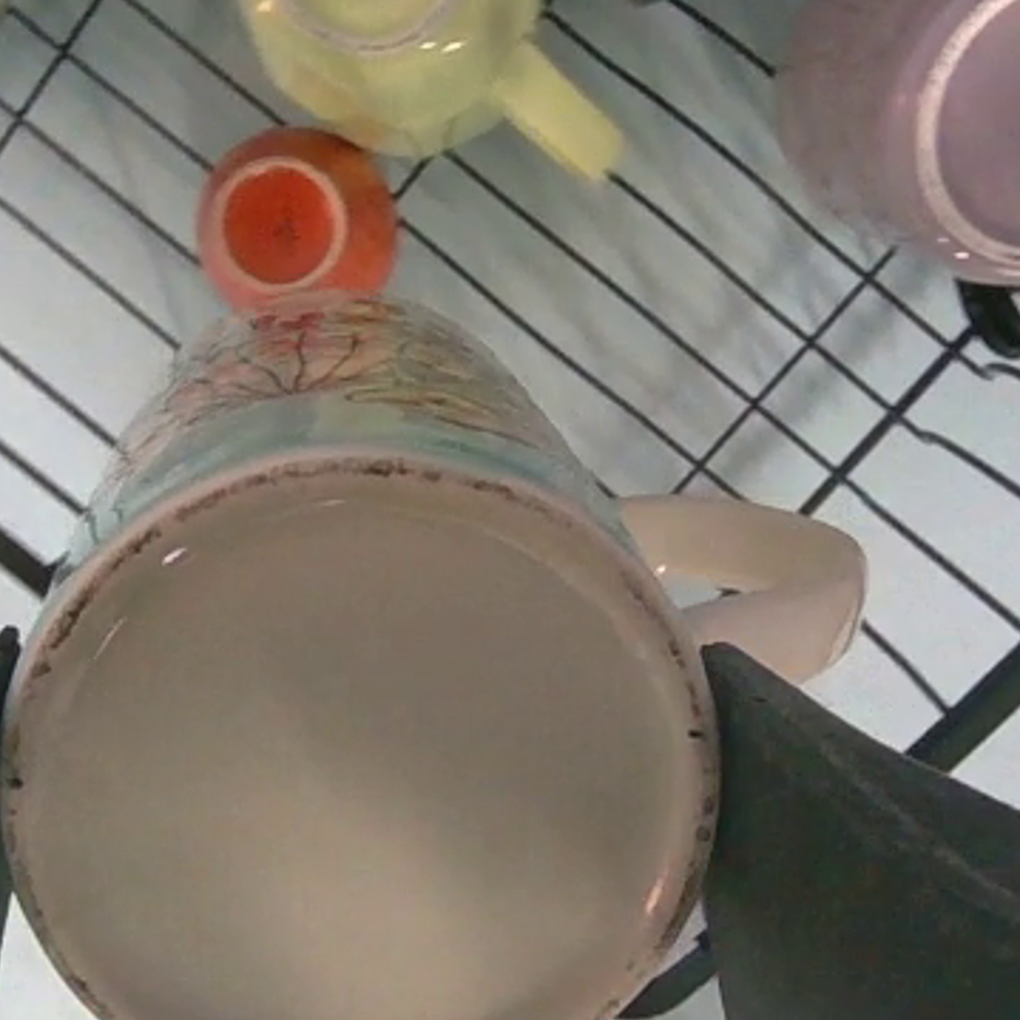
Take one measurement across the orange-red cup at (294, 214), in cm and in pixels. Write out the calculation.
True size ≈ 6.0 cm
Opposite edges: (200, 227), (391, 201)
Size in the image = √((391 - 200)² + (227 - 201)²) = 193 px
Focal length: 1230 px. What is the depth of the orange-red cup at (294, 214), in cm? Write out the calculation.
Distance from the camera = focal length × true size / size in the image = 1230 × 6.0 / 193 = 38.2 cm
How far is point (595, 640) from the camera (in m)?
0.118
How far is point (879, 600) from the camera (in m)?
0.430
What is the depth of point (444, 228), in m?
0.414
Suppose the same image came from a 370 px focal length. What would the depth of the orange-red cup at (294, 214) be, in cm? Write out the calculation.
Distance from the camera = focal length × true size / size in the image = 370 × 6.0 / 193 = 11.5 cm
